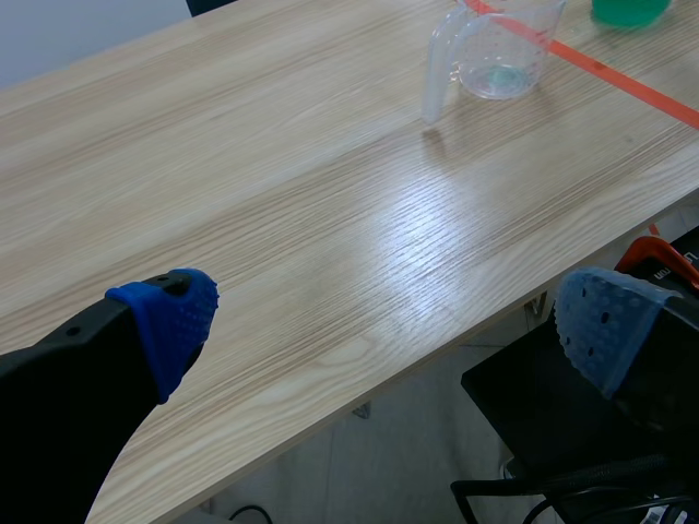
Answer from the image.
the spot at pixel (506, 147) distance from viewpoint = 37.2 cm
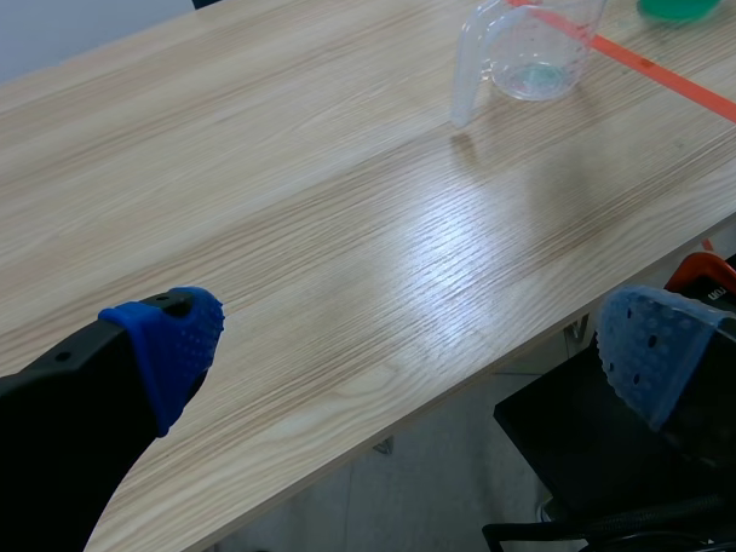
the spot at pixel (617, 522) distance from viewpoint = 41.1 cm
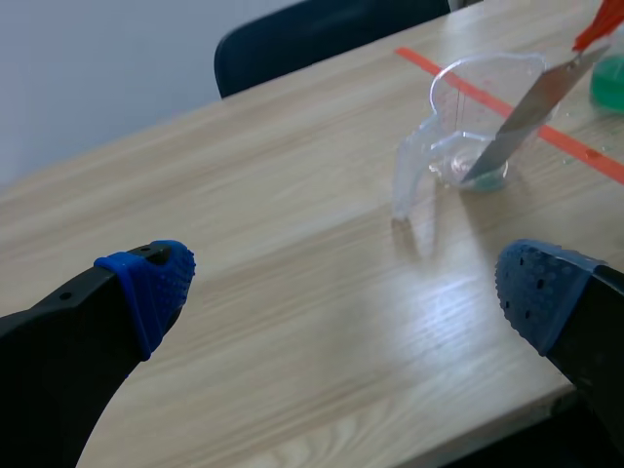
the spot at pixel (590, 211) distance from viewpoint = 30.3 cm
